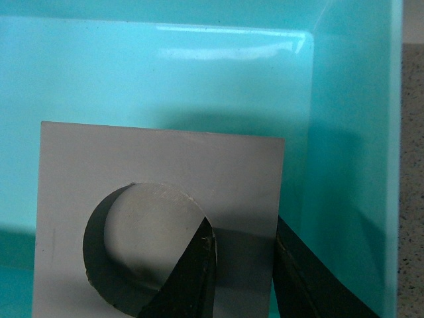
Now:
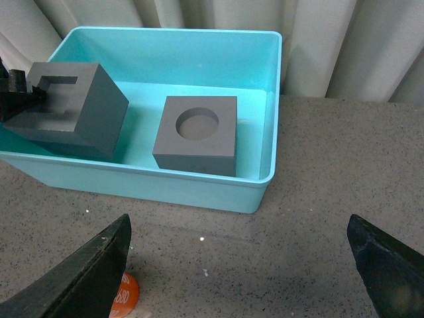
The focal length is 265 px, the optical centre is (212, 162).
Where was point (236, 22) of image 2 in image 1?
out of view
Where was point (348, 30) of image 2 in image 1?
out of view
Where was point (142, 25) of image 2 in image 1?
out of view
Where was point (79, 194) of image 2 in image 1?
out of view
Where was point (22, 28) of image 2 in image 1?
out of view
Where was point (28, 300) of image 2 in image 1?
on the gripper
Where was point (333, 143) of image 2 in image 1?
out of view
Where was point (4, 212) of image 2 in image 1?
out of view
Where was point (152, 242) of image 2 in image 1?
out of view
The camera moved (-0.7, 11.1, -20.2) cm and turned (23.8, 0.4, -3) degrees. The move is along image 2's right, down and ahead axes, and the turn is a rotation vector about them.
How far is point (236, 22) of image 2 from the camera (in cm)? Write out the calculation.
Same point in image 1: out of view, so can't triangulate
Depth by eye ≈ 36.9 cm
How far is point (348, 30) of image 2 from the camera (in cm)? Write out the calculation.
Same point in image 1: out of view, so can't triangulate
Depth by eye ≈ 35.8 cm
